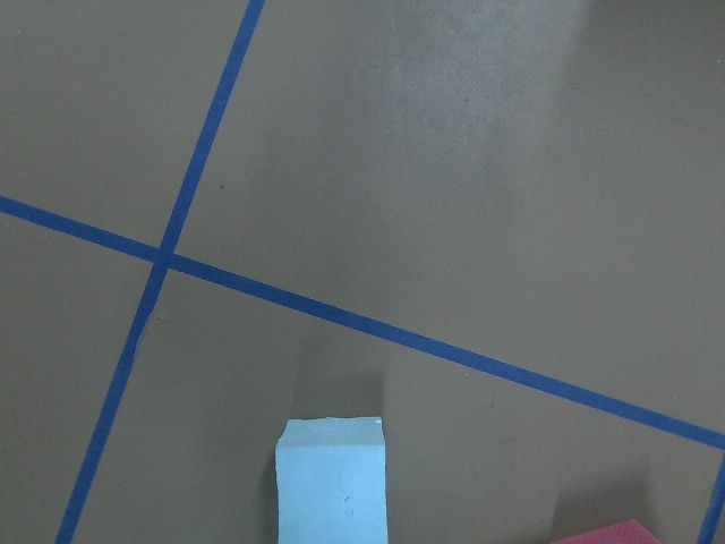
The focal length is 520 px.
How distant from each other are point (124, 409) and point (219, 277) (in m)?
0.106

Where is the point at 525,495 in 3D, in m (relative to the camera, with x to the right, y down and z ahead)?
(0.107, 0.149, 0.346)

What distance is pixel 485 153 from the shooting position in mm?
349

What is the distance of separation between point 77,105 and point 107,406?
0.651ft

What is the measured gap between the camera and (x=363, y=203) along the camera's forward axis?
1.137 feet

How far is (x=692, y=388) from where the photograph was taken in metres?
0.349

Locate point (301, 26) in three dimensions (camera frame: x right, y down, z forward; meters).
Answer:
(-0.041, -0.162, 0.348)

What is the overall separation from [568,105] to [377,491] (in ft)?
0.895

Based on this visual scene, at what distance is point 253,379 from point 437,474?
137mm

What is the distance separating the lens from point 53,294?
34.1 cm

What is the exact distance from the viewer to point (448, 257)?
1.139 feet

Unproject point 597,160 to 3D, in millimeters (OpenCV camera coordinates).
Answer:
(158, -74, 351)

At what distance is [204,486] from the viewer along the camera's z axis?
0.341m

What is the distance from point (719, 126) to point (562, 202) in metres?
0.121

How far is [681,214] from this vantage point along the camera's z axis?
351 millimetres

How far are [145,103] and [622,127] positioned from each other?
1.045ft

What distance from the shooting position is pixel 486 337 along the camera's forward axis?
13.66 inches

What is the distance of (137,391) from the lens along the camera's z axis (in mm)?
341
